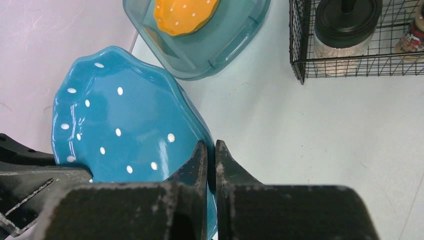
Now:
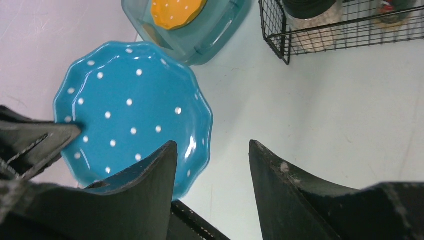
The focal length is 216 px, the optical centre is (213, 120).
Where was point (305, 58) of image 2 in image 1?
[321, 80]
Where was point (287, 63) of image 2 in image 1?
[302, 83]
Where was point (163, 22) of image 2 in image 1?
[167, 27]
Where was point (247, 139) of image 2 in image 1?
[258, 157]
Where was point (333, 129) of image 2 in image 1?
[347, 153]
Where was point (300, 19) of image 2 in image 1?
[332, 48]
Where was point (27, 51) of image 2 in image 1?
[14, 49]
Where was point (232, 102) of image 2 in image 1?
[242, 117]
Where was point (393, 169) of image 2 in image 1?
[407, 195]
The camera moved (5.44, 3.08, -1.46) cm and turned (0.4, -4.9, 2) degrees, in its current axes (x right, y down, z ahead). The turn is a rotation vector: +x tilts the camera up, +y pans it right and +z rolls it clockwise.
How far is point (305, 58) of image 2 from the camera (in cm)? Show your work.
Match in image 1: (321, 80)
Lens distortion: small
Without the rotation = (321, 80) rotated by (-0.4, 4.9, -2) degrees = (343, 75)
Disparity in x = 343 - 305 = 38 px
Pixels from centre = 343 - 213 = 130 px
Depth = (focal length × move right - pixels from centre × move ahead) / disparity = (216 × 5.44 - 130 × (-1.46)) / 38 = (1175.04 - (-189.8)) / 38 = 1364.84 / 38 = 35.9 cm
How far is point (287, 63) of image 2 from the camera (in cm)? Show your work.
Match in image 1: (302, 83)
Lens distortion: small
Without the rotation = (302, 83) rotated by (-0.4, 4.9, -2) degrees = (323, 80)
Disparity in x = 323 - 287 = 36 px
Pixels from centre = 323 - 213 = 110 px
Depth = (focal length × move right - pixels from centre × move ahead) / disparity = (216 × 5.44 - 110 × (-1.46)) / 36 = (1175.04 - (-160.6)) / 36 = 1335.64 / 36 = 37.1 cm
